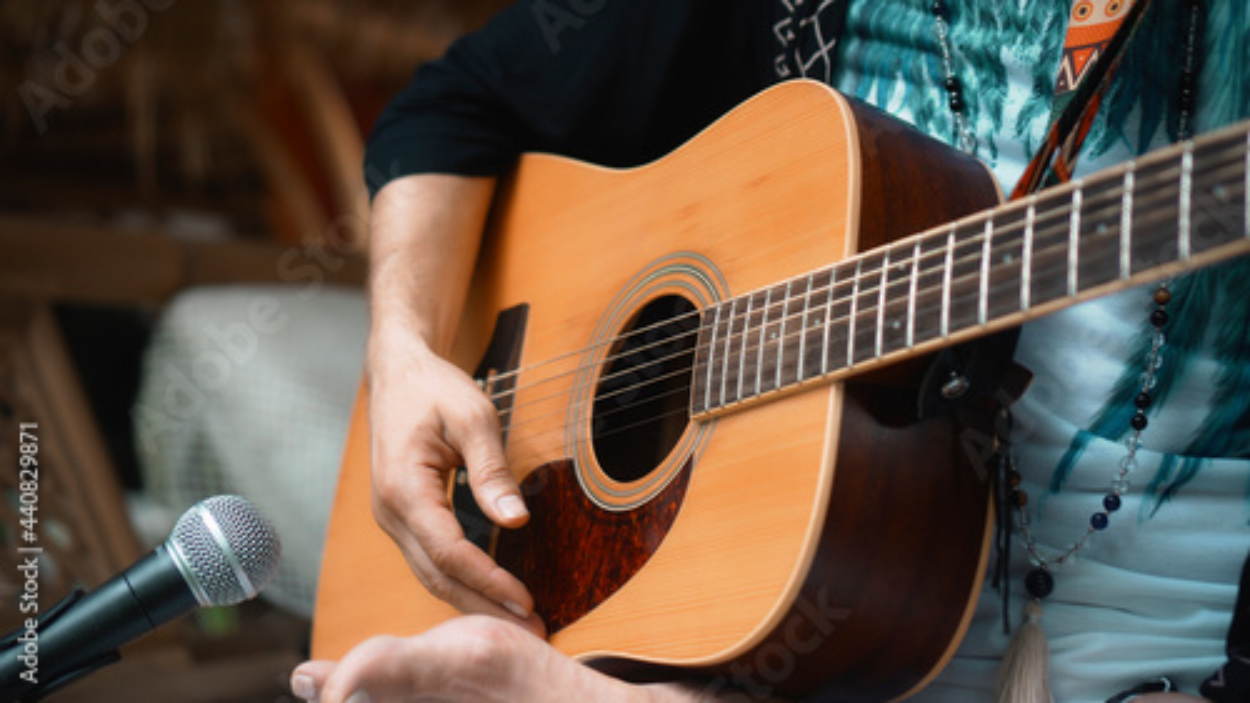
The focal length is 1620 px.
<question>At what distance from the camera does the guitar soundhole appear?</question>
<answer>34 in.</answer>
<question>If I drew a straight line from the guitar soundhole at (646,389) to the guitar body at (723,489), how long would it be?</question>
<answer>5 in.</answer>
<question>Let me know the depth of the guitar body.</question>
<answer>30 in.</answer>
<question>How far off is the spot at (698,551) from whoever took this picture?</question>
<answer>30 in.</answer>
<question>Tell me which of the spot at (738,374) and the spot at (443,283) is more distant from the lens.</question>
<answer>The spot at (443,283).</answer>
<question>Camera distance of the spot at (713,449)?</question>
<answer>30 in.</answer>
<question>In the actual world, the spot at (443,283) is how far from the spot at (738,374)?</question>
<answer>12 in.</answer>
